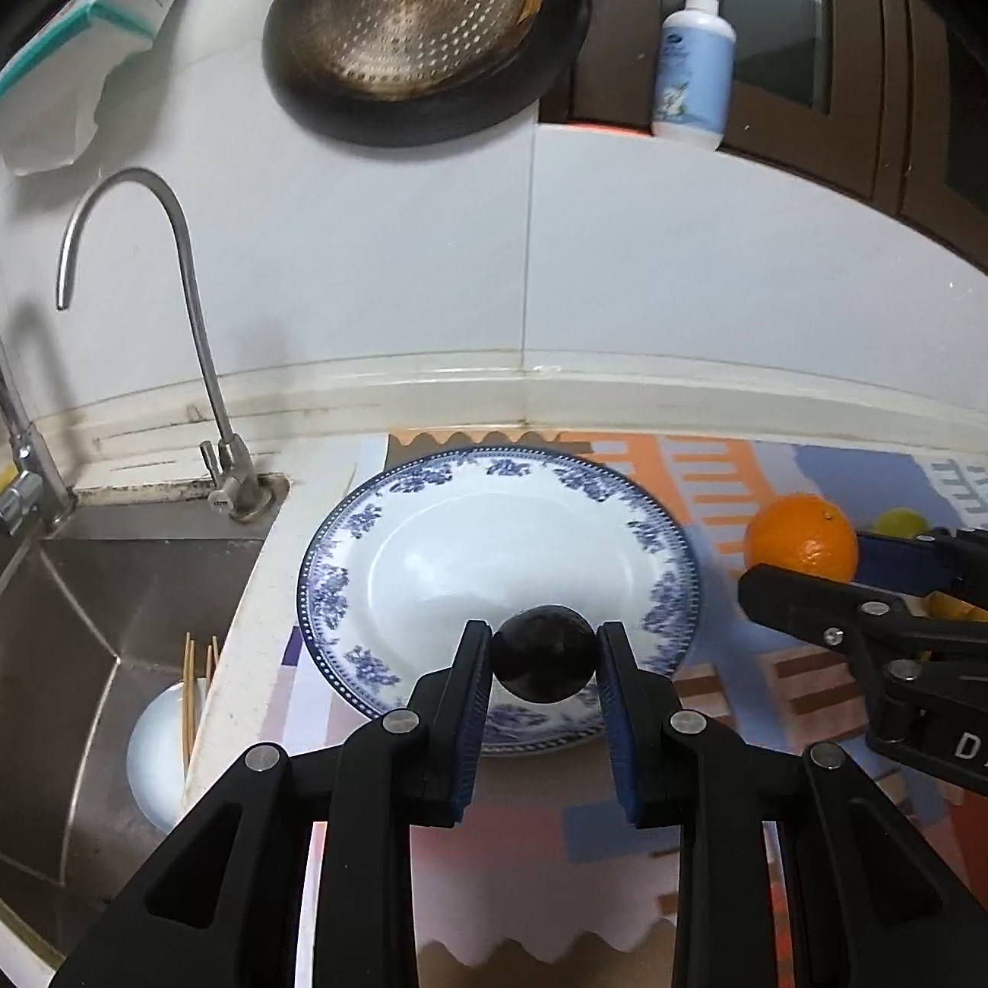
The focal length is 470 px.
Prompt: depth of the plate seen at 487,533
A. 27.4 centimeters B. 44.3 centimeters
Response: A

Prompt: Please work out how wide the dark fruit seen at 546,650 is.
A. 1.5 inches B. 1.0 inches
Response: B

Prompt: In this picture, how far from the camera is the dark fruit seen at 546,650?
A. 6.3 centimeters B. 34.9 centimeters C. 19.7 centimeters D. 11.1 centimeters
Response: D

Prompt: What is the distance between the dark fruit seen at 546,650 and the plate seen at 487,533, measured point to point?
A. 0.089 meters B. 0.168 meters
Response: B

